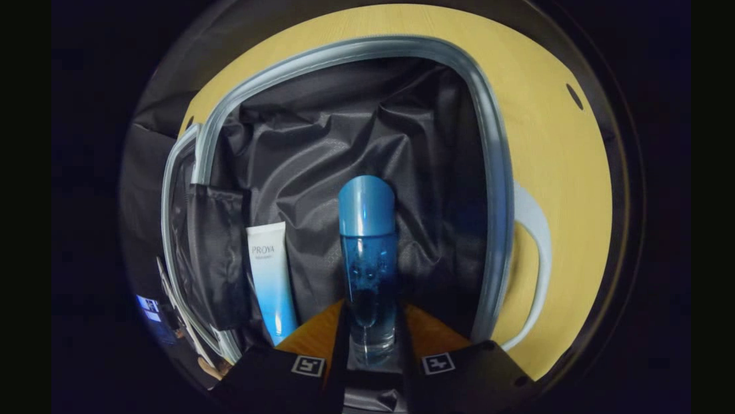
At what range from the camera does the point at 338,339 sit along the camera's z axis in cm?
9.4

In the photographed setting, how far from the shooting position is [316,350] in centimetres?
8.1

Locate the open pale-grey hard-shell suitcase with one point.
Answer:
(498, 183)

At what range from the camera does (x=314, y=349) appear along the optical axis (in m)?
0.082

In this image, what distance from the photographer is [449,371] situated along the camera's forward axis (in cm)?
6.0

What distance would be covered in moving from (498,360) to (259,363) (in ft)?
0.341

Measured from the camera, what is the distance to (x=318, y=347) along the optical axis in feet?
0.277

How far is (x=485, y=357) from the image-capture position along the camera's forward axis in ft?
0.208

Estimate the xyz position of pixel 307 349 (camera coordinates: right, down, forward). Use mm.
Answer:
(-29, 77, 82)

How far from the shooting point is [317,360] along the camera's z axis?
7.0cm

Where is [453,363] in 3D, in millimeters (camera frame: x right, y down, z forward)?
(37, 74, 65)

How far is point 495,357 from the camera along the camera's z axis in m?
0.061
